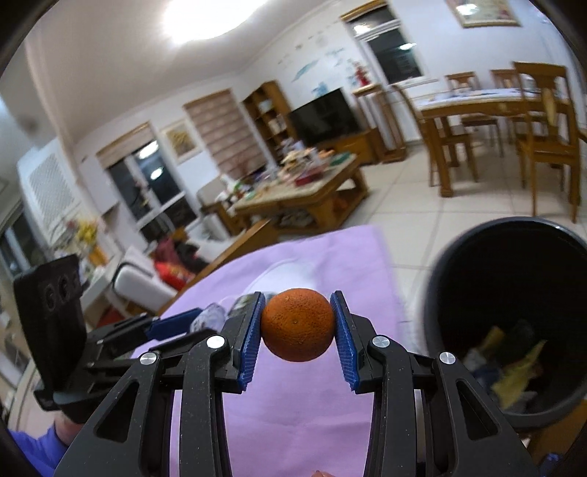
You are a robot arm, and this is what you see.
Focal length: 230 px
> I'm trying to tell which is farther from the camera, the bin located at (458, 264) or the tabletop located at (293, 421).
The bin is further away.
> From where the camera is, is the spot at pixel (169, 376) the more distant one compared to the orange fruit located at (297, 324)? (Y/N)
N
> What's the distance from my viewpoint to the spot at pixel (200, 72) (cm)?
The spot at pixel (200, 72) sits about 291.0 cm away.
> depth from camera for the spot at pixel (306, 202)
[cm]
That's 180.8 cm.
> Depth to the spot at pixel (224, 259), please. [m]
Close to 1.108 m.
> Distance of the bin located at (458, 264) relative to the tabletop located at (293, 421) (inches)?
I'd say 10.9 in.
